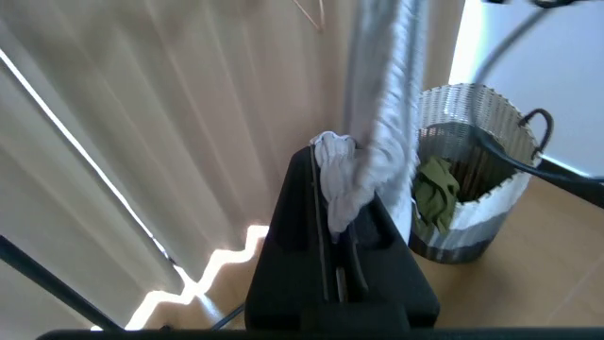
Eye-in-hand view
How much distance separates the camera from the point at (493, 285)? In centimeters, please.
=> 96.3
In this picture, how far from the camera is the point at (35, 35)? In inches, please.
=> 22.0
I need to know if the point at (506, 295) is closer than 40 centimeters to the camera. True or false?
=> False
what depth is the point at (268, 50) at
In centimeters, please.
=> 83.0
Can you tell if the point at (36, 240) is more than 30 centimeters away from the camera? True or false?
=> True
